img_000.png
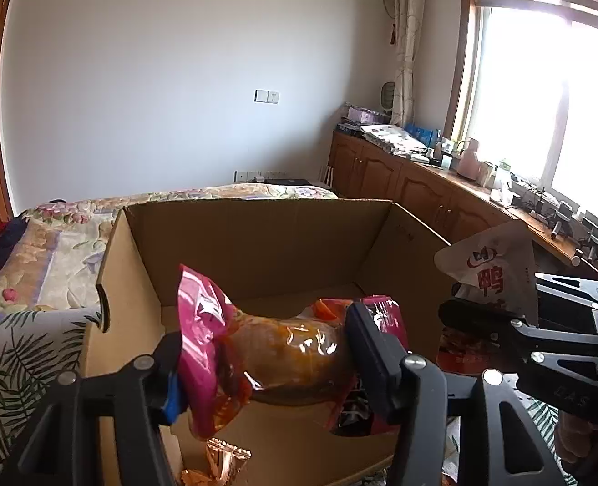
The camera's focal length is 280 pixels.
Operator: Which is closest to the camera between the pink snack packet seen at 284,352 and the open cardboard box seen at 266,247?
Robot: I'd say the pink snack packet.
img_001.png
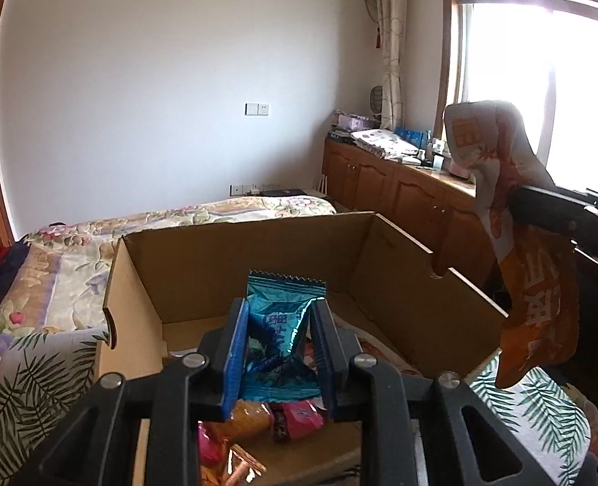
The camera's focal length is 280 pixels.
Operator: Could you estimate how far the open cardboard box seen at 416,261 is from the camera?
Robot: Depth: 29.3 centimetres.
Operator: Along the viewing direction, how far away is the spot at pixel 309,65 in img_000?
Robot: 170.3 centimetres, roughly.
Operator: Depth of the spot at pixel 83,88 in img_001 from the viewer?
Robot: The depth is 113.0 centimetres.
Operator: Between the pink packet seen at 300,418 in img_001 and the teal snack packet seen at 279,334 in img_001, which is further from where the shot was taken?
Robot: That would be the pink packet.
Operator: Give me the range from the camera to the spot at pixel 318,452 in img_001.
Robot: Looks like 19.4 centimetres.
